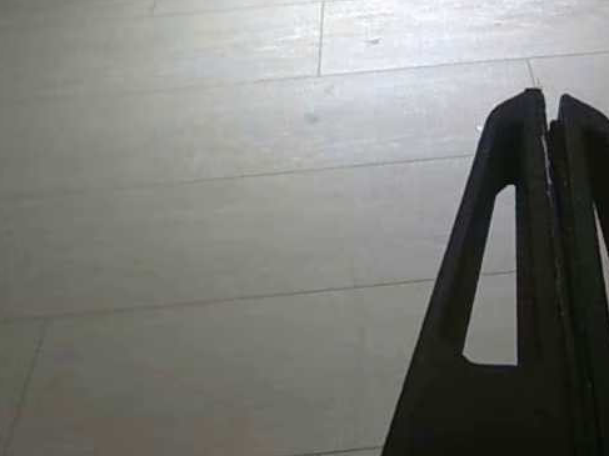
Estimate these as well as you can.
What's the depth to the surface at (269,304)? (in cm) 96.2 cm.
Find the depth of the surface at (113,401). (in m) 0.923 m.
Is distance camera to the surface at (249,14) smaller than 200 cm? Yes.
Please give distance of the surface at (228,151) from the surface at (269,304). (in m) 0.267 m.
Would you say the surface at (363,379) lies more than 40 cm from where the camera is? Yes.
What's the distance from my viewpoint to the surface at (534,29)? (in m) 1.200 m.
